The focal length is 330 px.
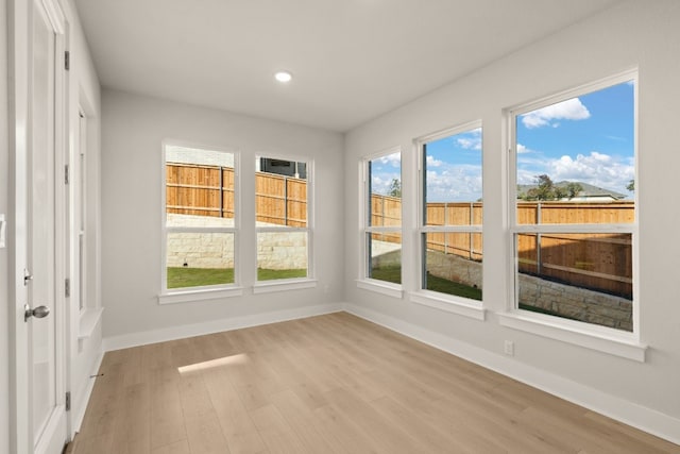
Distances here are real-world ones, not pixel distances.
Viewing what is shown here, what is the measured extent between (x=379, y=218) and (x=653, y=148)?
9.48ft

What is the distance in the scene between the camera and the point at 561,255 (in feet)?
8.65

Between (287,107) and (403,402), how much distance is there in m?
3.34

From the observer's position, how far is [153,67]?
9.94 ft

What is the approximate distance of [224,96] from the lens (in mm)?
3662

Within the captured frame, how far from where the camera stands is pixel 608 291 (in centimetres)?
236

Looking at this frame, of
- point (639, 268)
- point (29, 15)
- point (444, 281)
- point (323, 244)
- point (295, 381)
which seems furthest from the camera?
point (323, 244)

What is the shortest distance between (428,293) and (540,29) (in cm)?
262

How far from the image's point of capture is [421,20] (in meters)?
2.39

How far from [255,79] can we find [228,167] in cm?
130

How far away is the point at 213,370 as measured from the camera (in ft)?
9.65

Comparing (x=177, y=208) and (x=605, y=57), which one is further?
(x=177, y=208)

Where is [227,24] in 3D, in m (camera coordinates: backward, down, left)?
(-2.43, -1.48, 0.82)

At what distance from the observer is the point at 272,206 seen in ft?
14.9

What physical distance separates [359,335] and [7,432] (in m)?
3.10

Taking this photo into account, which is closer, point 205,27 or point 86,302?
point 205,27

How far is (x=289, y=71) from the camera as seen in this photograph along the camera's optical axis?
123 inches

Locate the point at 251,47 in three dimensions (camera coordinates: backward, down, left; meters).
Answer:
(-2.71, -1.47, 0.73)

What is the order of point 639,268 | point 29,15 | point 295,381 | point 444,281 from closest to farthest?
point 29,15
point 639,268
point 295,381
point 444,281

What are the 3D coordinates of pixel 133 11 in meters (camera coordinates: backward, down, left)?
(-2.28, -1.48, 1.42)

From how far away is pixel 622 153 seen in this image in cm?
231

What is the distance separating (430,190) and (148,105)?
3.29 meters

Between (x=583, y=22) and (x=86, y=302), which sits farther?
(x=86, y=302)
